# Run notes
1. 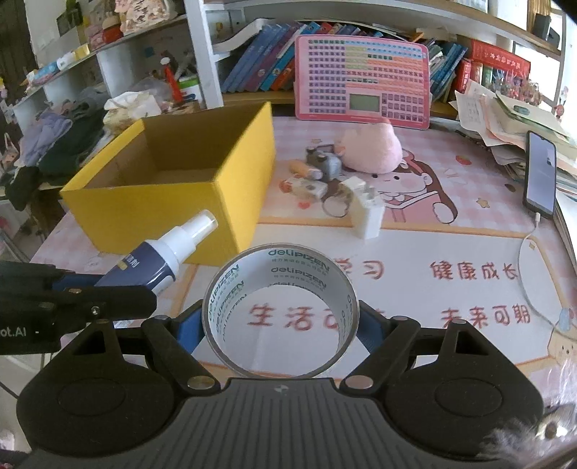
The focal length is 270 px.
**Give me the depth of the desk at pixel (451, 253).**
287 mm

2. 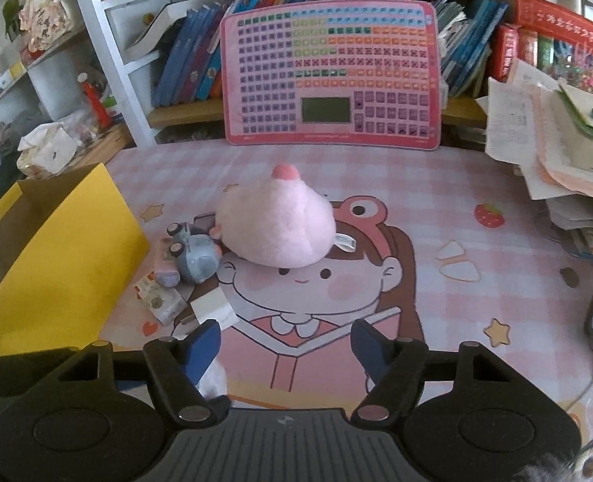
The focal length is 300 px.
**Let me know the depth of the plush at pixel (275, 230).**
223 mm

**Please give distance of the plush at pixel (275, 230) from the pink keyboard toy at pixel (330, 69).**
276 mm

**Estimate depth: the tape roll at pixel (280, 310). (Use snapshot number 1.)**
264 mm

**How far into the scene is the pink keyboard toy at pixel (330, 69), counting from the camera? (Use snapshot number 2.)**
368 mm

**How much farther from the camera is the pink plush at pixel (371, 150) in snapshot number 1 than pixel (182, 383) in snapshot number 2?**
301 mm

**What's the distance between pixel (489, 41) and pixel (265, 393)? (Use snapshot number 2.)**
537 mm

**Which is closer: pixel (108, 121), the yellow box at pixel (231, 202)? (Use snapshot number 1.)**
the yellow box at pixel (231, 202)

